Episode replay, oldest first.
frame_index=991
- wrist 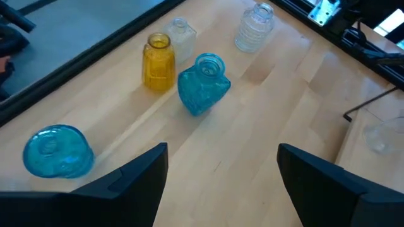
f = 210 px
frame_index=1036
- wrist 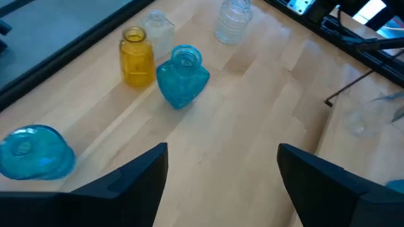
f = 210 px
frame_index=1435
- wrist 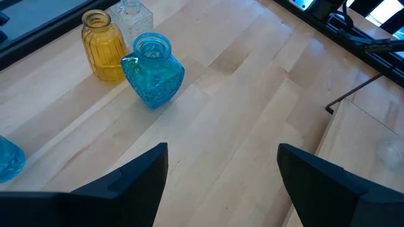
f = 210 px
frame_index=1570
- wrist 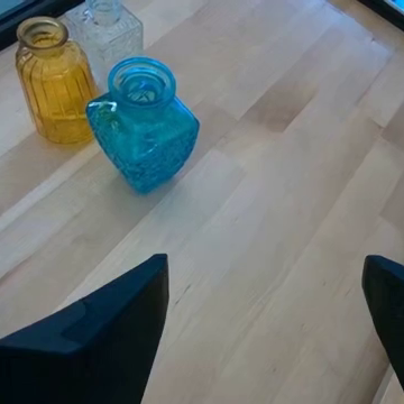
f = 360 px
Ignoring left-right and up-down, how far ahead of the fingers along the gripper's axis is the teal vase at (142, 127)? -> ~176mm
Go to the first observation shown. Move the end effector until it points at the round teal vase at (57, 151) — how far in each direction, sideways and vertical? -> left 191mm, down 72mm
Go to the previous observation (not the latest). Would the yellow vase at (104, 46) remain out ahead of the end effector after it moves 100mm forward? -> yep
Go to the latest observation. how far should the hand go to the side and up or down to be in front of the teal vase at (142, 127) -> left 77mm, up 18mm
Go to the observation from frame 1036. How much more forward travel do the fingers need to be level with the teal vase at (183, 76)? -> ~224mm
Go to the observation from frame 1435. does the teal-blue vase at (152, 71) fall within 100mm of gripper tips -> nope
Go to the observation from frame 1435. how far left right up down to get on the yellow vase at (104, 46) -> left 155mm, up 49mm
